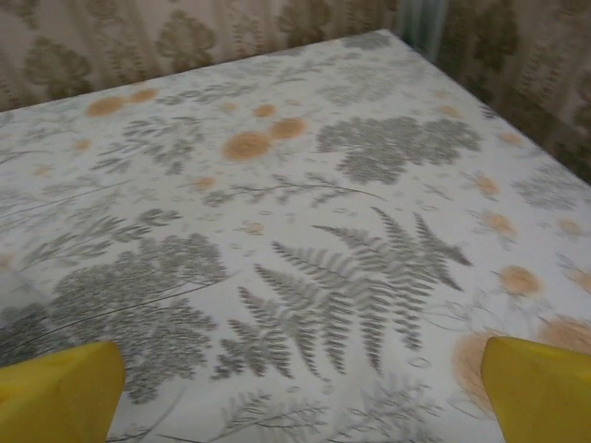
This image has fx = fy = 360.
* **pixel 46,241 vs pixel 541,271 nearer camera:** pixel 541,271
* **pixel 340,172 camera depth:** 10.8 in
* **distance from camera to pixel 41,75:** 15.2 in
* **pixel 55,21 depth estimate:** 14.1 in
